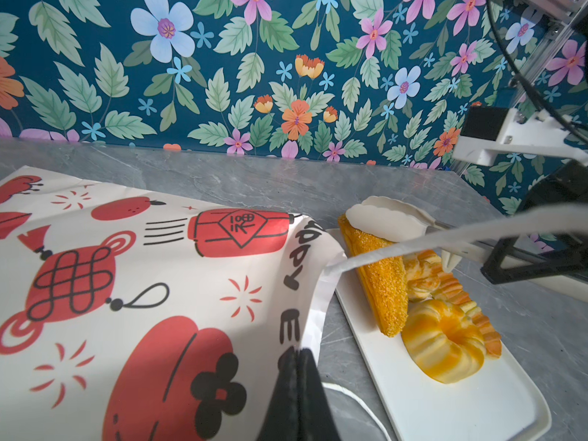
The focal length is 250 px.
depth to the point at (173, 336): 12.8 cm.
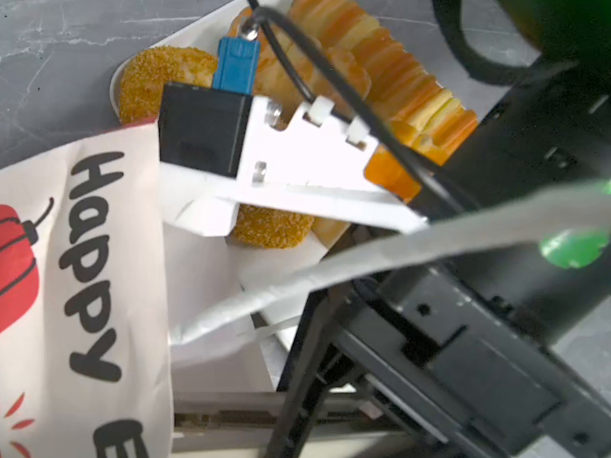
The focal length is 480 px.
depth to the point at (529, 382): 12.9 cm.
